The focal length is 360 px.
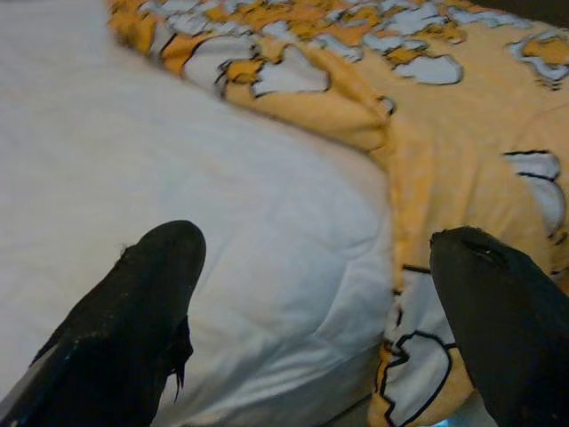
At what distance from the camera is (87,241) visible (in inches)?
14.28

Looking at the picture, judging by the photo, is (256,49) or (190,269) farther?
(256,49)

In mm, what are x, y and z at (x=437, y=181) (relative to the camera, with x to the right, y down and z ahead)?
(163, -36, 393)

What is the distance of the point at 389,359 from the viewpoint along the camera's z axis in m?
0.397

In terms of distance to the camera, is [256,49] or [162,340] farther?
[256,49]

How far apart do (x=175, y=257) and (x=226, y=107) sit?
514 mm

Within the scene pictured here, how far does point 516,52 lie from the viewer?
0.714m

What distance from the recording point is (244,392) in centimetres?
34.3

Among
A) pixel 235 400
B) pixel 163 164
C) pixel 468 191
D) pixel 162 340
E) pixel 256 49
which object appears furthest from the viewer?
pixel 256 49

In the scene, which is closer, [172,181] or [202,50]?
[172,181]

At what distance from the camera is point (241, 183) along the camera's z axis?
43.3 centimetres

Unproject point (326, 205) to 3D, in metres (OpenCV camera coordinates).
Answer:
(0.045, -0.012, 0.417)

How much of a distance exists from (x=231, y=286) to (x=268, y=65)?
0.392 metres

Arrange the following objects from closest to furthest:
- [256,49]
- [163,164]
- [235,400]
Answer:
1. [235,400]
2. [163,164]
3. [256,49]

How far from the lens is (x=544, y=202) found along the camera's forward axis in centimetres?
47.6

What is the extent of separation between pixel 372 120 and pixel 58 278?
1.224 feet

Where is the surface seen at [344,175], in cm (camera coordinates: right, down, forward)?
(7.1, -4.9, 44.9)

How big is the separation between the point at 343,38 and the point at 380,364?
63.9cm

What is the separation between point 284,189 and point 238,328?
0.172 meters

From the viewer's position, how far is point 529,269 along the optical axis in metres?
0.072

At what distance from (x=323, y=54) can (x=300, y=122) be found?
0.140 meters

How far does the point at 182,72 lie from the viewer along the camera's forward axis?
0.624 metres

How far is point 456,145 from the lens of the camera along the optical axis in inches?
16.59
